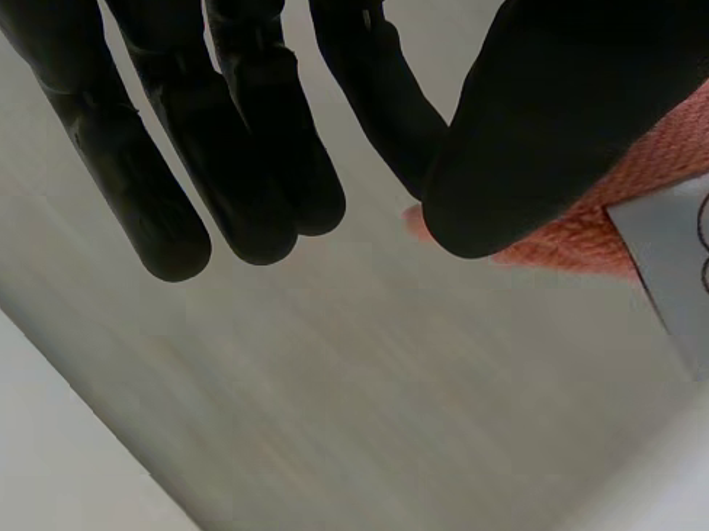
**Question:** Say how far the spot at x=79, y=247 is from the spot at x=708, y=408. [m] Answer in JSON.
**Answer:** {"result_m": 0.608}

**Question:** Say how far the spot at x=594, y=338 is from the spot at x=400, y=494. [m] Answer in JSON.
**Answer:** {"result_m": 0.230}

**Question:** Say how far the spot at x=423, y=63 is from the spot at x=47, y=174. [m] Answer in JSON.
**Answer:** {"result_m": 0.386}

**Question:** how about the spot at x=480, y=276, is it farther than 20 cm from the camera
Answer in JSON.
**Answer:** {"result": true}

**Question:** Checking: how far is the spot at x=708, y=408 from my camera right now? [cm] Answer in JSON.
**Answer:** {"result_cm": 52.1}

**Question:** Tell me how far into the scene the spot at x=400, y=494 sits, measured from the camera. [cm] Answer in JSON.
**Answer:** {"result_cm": 53.3}

